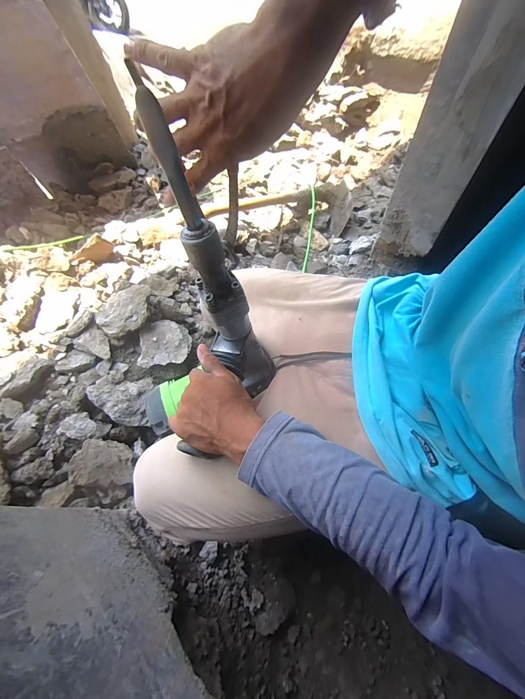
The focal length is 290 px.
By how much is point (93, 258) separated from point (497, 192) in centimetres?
95.1

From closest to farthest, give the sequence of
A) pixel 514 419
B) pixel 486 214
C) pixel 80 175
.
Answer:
pixel 514 419 → pixel 486 214 → pixel 80 175

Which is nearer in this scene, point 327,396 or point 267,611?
point 327,396

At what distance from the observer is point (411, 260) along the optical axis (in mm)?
775

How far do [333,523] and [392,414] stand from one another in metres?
0.154

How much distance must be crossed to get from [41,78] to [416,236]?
1.276 metres

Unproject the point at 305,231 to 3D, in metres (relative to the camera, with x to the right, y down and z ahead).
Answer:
(0.155, -0.424, 1.022)

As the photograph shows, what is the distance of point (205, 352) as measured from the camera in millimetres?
386

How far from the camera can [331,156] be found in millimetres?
1233

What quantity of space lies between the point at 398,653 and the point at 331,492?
456 mm

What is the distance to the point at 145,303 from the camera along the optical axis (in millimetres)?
643

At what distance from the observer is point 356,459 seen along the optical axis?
34.1cm

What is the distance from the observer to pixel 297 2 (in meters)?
0.184

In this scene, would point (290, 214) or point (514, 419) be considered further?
point (290, 214)

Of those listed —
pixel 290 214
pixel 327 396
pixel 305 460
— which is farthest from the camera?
pixel 290 214

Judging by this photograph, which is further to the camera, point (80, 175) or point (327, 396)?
point (80, 175)

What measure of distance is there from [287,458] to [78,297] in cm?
66.6

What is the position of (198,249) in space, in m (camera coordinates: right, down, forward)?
(-0.069, -0.108, 0.307)

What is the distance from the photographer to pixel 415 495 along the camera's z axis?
1.074 feet

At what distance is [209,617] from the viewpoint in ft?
1.651

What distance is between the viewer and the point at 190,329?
2.338 ft

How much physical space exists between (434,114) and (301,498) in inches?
27.70

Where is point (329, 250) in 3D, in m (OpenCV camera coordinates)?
(0.236, -0.349, 1.006)
